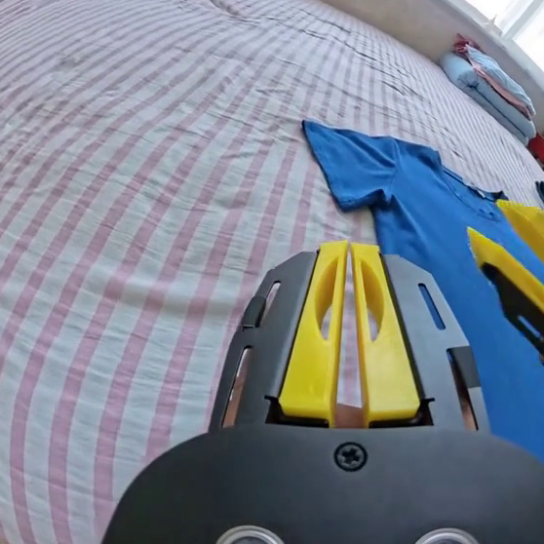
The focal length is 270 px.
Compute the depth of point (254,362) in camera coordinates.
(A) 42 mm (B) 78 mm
B
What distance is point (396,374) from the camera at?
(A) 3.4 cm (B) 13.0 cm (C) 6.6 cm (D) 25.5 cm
C
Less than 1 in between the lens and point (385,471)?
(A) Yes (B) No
B
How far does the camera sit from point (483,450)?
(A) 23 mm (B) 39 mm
B
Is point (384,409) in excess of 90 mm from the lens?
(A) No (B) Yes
A
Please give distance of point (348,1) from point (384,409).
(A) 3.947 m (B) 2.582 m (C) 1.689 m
C
